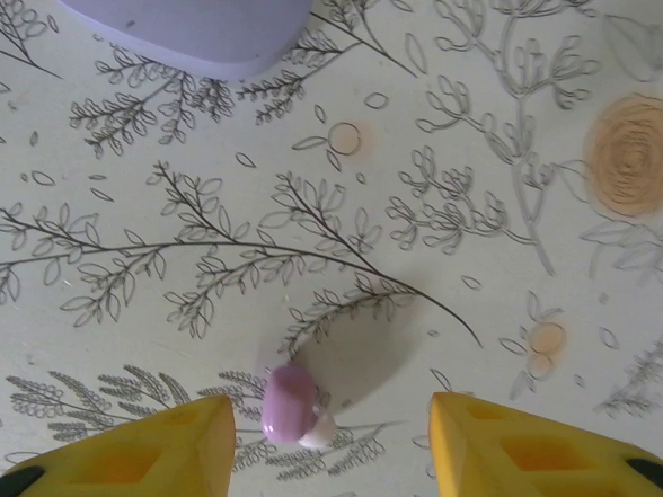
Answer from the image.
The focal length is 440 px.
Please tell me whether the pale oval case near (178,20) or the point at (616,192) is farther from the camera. The point at (616,192)
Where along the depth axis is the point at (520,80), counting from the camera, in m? About 0.130 m
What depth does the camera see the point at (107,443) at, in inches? About 2.8 in
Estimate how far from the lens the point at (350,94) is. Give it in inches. About 4.8 in
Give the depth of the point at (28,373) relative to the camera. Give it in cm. About 11.5 cm
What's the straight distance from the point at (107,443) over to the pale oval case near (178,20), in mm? About 79 mm
